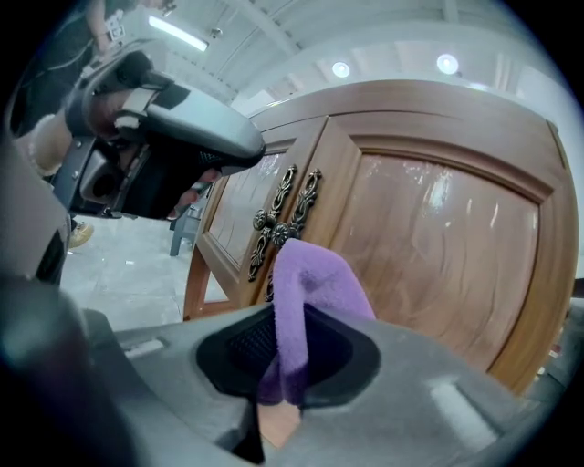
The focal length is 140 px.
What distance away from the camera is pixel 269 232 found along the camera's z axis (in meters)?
0.15

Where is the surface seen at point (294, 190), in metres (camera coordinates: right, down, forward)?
(0.000, -0.048, 0.145)

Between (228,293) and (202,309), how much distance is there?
343 mm

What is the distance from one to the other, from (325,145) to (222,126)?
108mm

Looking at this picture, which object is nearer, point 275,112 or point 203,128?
point 203,128

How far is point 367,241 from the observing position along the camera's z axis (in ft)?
0.33

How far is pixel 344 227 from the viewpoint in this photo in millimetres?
114

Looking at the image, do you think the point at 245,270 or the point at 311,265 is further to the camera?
the point at 245,270

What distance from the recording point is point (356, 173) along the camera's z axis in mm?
113

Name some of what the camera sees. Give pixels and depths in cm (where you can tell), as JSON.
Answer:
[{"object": "cloth", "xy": [310, 283], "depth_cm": 9.3}, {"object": "cabinet doors", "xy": [439, 245]}]

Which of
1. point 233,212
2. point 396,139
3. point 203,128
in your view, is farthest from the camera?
point 233,212

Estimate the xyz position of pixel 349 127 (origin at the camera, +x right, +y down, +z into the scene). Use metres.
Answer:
(0.059, -0.113, 0.118)

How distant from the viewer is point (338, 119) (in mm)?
129

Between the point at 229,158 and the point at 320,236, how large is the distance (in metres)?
0.09

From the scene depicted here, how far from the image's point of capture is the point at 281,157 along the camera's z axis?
0.599 feet

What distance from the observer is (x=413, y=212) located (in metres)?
0.08

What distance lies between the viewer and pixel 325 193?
0.12 meters

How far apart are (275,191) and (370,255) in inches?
4.93
